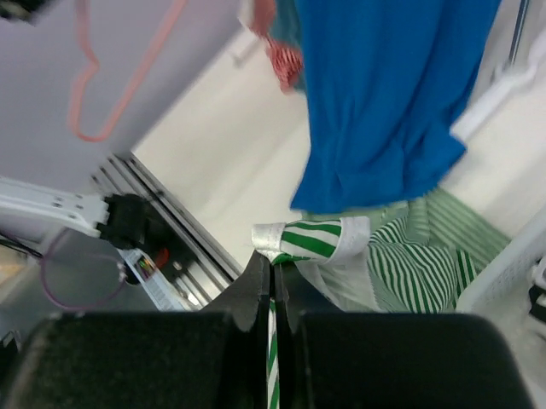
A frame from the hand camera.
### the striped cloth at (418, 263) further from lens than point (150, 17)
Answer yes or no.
no

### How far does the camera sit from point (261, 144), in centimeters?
Looks like 67.1 cm.

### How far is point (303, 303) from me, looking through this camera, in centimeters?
Roughly 8.3 cm.

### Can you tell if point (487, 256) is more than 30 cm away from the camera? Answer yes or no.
yes

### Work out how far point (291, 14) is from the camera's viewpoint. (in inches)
Roughly 19.6 in from the viewpoint.

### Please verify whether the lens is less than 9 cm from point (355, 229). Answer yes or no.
no

